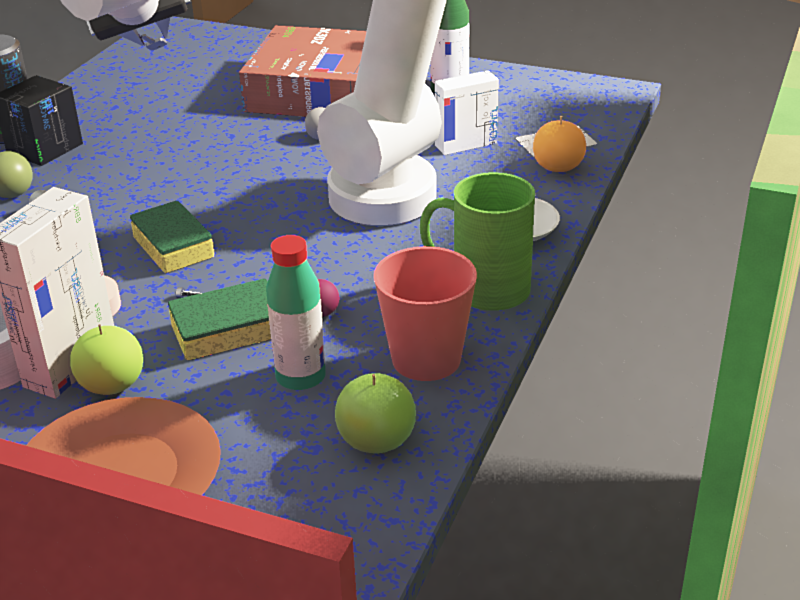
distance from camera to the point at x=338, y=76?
~149.3 centimetres
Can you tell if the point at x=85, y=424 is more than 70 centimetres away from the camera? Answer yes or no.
Yes
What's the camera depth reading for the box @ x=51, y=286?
~103.0 centimetres
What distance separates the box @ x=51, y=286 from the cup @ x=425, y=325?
~32.8 centimetres
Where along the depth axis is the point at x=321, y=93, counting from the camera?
~150.4 centimetres
